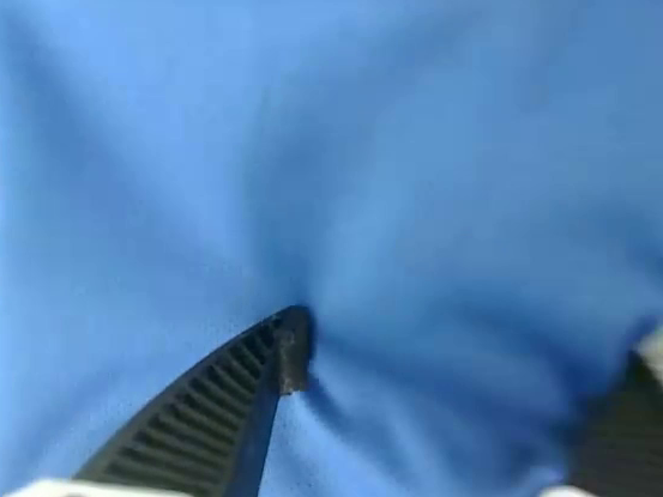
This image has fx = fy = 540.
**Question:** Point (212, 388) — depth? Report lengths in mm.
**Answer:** 102

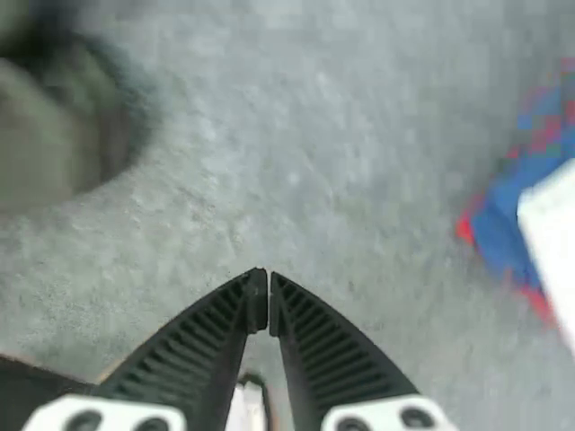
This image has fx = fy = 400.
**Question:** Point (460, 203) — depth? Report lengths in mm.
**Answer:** 227

